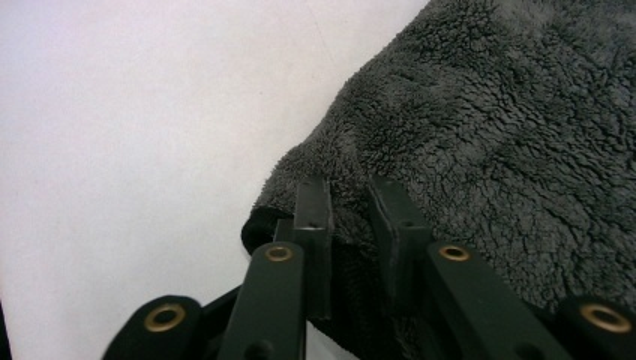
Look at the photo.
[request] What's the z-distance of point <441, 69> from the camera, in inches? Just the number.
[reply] 4.7
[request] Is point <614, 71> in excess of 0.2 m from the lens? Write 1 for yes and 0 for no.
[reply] 0
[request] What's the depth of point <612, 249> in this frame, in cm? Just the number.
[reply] 8.5
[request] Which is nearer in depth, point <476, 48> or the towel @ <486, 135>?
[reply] towel @ <486, 135>
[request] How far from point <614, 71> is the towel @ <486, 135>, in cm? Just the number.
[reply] 5.6
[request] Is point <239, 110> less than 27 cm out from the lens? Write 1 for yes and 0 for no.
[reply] 1
